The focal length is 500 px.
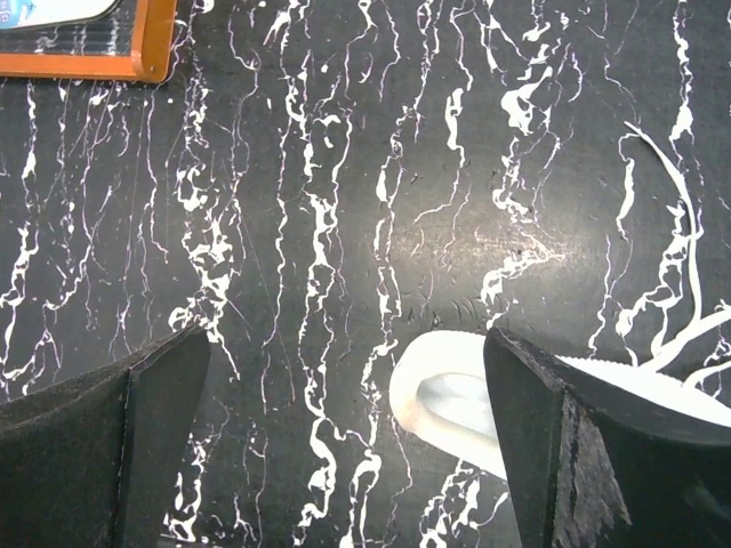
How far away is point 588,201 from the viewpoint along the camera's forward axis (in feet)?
1.298

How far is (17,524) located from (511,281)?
37.9cm

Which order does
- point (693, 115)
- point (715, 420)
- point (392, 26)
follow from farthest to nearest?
point (392, 26) → point (693, 115) → point (715, 420)

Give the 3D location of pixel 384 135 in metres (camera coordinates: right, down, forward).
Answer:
(0.016, -0.121, 0.433)

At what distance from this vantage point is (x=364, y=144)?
436 millimetres

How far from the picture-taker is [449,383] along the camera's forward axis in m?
0.401

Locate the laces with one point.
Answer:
(689, 228)

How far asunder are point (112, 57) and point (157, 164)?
0.104 m

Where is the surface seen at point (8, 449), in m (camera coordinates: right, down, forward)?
(-0.048, 0.023, 0.066)

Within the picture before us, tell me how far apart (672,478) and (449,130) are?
1.287 ft

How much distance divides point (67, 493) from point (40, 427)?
0.041 feet

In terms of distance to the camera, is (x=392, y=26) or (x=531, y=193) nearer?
(x=531, y=193)

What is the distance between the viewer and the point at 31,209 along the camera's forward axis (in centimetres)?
50.5

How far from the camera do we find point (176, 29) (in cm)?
47.8

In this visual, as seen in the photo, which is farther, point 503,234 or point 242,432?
point 242,432

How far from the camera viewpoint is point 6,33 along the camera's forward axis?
51.2 cm

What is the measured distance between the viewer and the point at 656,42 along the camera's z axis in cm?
39.0

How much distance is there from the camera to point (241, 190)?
18.04 inches
